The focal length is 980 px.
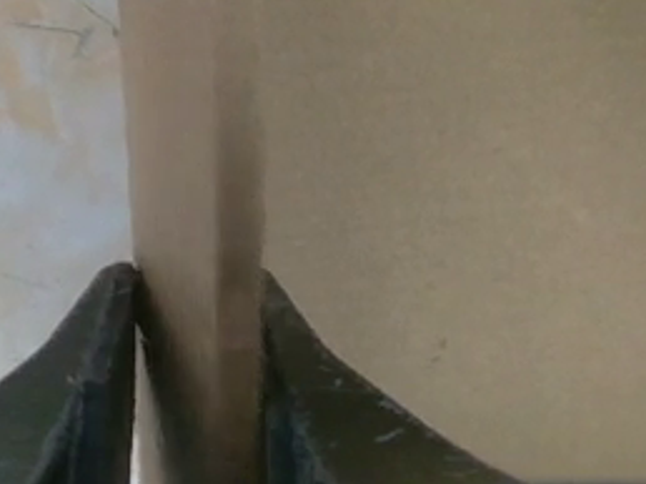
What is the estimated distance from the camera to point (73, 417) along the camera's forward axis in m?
0.089

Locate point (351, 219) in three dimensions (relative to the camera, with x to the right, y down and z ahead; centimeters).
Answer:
(0.5, -0.5, 19.0)

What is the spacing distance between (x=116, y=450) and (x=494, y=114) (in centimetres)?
11.3

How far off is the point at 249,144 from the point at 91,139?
10.4 centimetres

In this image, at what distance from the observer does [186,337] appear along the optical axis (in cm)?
11.7

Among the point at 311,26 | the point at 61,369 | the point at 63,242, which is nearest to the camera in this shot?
the point at 61,369

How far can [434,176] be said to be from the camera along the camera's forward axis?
19.2 cm

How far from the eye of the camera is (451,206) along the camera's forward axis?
0.637 feet

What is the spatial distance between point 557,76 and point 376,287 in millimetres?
53

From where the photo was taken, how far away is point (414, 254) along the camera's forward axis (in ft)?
0.640

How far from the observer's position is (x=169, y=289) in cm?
12.5

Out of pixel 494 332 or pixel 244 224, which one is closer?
pixel 244 224

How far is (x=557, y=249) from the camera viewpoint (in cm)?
20.3

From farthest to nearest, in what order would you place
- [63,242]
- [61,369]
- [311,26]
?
[63,242], [311,26], [61,369]

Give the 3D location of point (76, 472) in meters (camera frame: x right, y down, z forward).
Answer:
(-0.021, 0.019, 0.081)

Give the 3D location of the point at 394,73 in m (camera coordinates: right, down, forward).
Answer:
(0.013, -0.031, 0.184)

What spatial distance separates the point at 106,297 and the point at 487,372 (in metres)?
0.103

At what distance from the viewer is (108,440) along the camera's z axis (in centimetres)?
9.8

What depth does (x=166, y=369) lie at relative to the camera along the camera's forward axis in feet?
0.433

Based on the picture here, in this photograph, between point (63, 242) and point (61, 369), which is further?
point (63, 242)

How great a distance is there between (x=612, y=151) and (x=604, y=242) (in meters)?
0.018

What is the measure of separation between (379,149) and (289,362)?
3.48 inches

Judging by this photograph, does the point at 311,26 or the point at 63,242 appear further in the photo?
the point at 63,242
